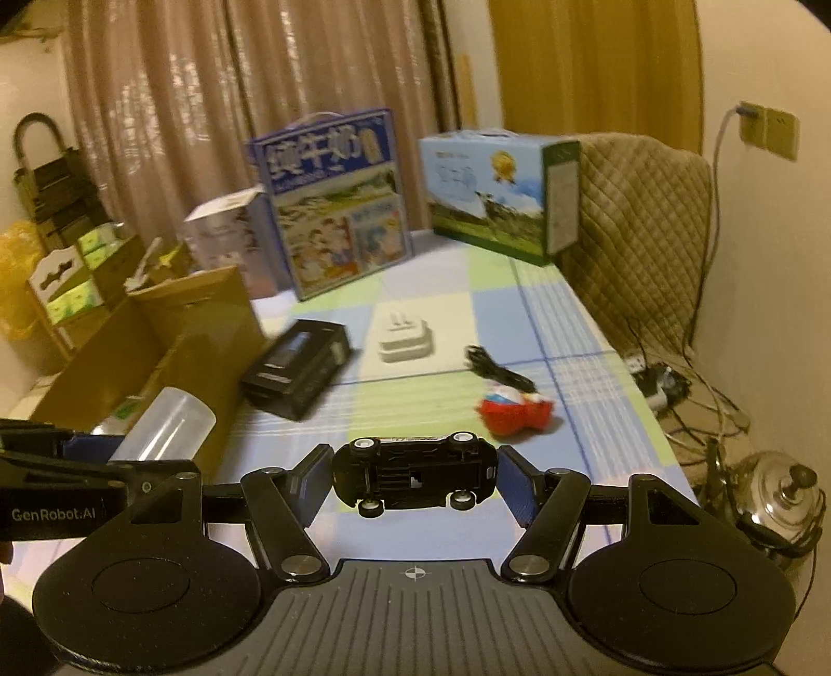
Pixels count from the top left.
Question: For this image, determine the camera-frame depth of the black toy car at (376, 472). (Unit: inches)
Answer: 5.0in

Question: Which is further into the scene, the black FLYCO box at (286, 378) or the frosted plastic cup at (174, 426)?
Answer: the black FLYCO box

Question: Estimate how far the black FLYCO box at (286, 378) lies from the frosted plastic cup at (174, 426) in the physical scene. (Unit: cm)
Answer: 22.9cm

